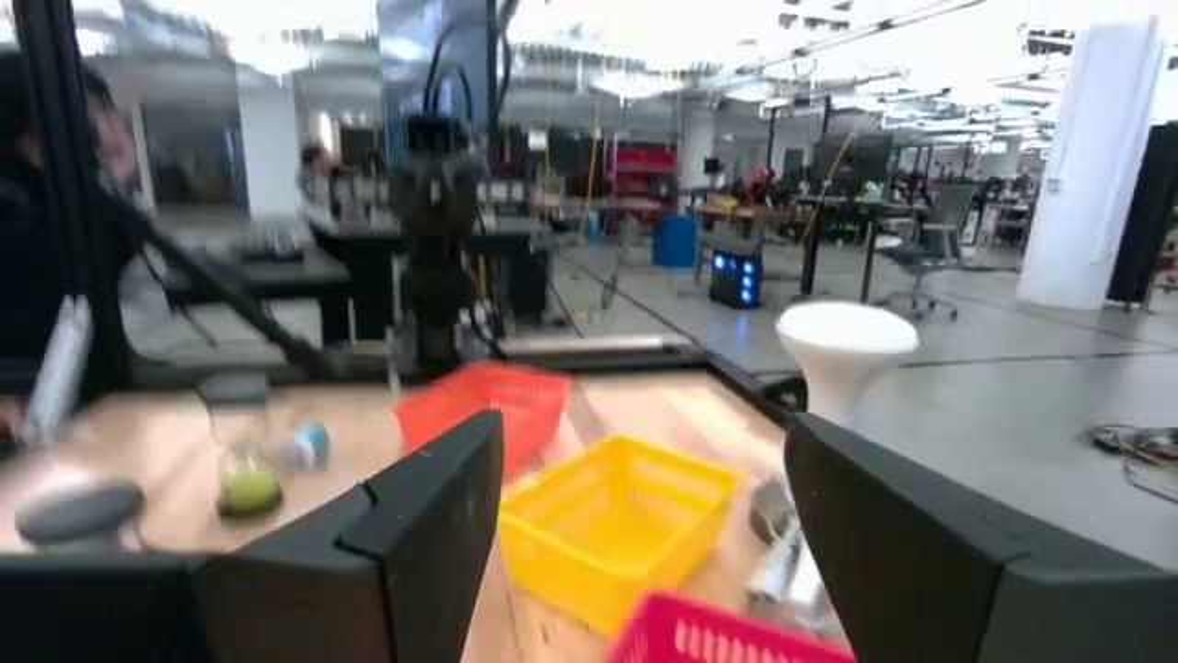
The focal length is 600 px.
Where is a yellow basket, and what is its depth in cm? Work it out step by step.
Location: (612, 522)
Edge pixels: (528, 590), (694, 459)
Span in the image = sqrt((694 - 528)^2 + (590 - 459)^2) = 211 px
True span: about 15.1 cm
Depth = focal length * true span / span in the image = 600 * 15.1 / 211 = 42.9 cm
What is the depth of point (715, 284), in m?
4.796
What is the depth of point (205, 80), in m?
3.577
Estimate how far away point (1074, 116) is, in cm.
462.5
